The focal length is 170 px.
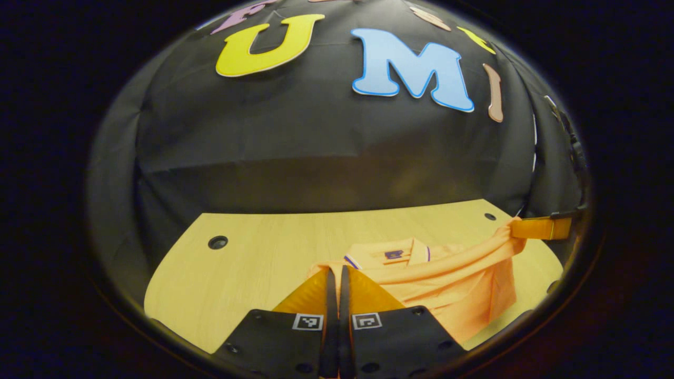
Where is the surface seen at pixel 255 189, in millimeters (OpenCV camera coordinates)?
(-233, -16, 438)

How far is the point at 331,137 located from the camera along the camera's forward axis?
1.302 feet

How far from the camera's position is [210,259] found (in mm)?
266

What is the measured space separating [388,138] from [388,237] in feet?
0.949

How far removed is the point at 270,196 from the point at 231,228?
154 mm

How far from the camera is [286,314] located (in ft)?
0.202

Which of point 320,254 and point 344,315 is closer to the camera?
point 344,315

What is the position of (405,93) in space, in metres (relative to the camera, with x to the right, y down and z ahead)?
(0.187, -0.315, 0.355)

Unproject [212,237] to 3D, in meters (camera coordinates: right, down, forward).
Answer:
(-0.323, 0.127, 0.337)

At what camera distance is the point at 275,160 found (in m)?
0.408

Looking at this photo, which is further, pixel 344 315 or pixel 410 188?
pixel 410 188

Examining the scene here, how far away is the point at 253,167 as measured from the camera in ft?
1.342

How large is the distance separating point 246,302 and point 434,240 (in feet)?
1.425

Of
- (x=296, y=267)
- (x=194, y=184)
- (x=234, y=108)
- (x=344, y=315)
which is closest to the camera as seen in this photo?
(x=344, y=315)

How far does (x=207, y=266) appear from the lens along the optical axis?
24.5 cm

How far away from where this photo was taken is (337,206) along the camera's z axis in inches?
19.16

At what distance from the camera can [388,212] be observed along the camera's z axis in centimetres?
48.8

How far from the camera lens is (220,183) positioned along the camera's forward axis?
41.8 cm

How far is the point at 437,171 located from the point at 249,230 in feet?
1.910

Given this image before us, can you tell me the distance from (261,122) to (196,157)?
251 mm

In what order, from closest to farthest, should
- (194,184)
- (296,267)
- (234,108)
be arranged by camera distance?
(296,267) < (234,108) < (194,184)

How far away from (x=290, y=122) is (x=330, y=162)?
0.155m

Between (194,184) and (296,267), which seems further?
(194,184)
